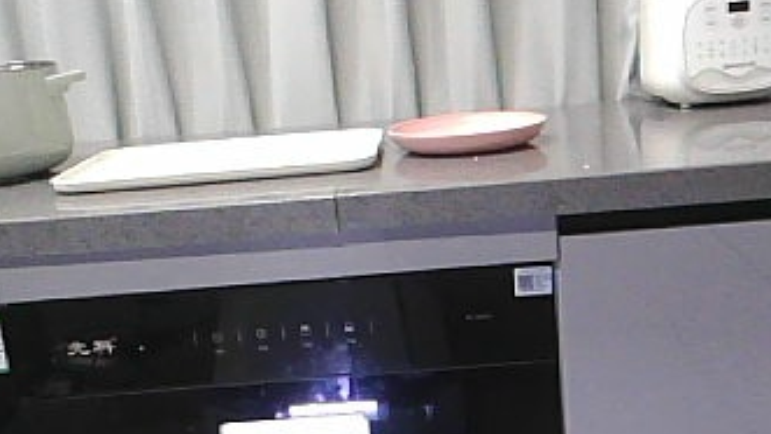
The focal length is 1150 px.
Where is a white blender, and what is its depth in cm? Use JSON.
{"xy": [716, 38], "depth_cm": 156.1}
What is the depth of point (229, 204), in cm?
119.7
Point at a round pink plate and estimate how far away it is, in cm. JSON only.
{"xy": [515, 124], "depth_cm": 146.9}
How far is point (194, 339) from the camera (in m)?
1.253
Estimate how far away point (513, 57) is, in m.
1.802
